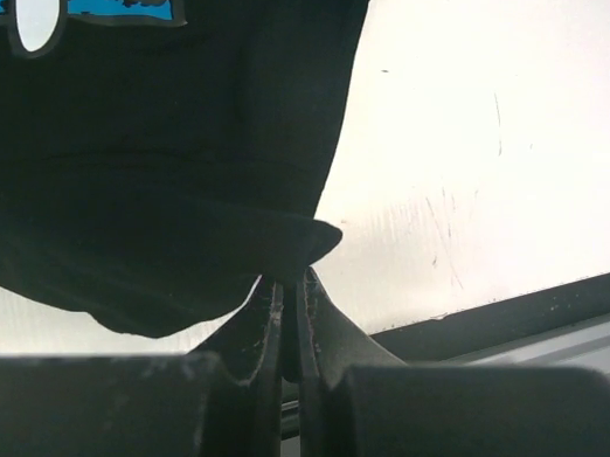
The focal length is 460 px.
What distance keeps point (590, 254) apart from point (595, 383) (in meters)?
0.390

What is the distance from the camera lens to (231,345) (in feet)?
0.280

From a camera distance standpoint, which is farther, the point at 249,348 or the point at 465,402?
the point at 249,348

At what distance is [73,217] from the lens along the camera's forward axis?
244 millimetres

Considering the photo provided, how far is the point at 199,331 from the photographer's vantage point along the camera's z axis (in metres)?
0.285

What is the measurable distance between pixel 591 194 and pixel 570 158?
0.034 m

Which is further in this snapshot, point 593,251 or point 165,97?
point 593,251

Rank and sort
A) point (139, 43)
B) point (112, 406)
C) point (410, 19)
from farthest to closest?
point (410, 19) → point (139, 43) → point (112, 406)

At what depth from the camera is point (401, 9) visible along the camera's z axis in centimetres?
32.7

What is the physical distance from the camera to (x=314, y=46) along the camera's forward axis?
0.291 meters

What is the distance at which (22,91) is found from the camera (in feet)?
0.786

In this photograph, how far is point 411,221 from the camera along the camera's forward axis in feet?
1.077

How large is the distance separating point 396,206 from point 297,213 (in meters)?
0.076

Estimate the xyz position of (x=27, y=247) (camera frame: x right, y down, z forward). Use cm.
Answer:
(-14.9, 1.0, 24.0)

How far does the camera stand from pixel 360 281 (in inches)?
12.56

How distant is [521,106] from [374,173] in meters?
0.132

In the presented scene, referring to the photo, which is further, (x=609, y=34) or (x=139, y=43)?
(x=609, y=34)

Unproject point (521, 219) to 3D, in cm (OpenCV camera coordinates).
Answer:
(16.5, -0.7, 35.0)

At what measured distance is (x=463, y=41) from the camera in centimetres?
33.8

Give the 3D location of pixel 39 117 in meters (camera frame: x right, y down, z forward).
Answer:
(-0.145, -0.061, 0.243)

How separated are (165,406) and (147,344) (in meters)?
0.270

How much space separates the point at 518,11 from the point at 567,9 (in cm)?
4.5

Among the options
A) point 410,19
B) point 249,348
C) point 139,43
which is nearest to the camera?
point 249,348
